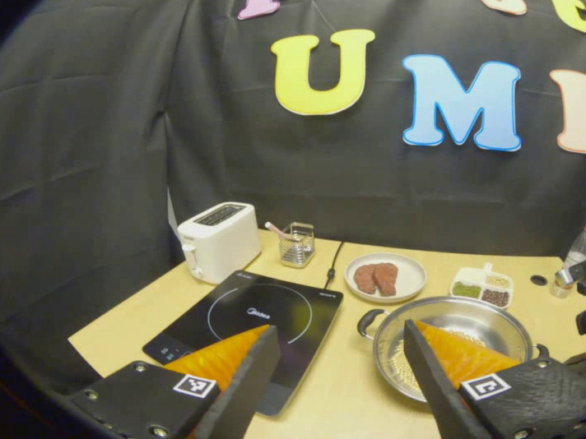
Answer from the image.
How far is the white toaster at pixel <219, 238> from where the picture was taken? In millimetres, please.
Close to 681 millimetres.
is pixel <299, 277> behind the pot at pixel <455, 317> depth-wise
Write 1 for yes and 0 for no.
1
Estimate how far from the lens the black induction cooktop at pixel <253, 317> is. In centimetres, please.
51.7 centimetres, roughly.
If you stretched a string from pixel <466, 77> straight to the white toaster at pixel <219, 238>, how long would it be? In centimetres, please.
Approximately 90.3 centimetres.
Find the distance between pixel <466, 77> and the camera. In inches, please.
Maybe 21.9 inches.
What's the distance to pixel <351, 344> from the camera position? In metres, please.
Approximately 0.481 metres.
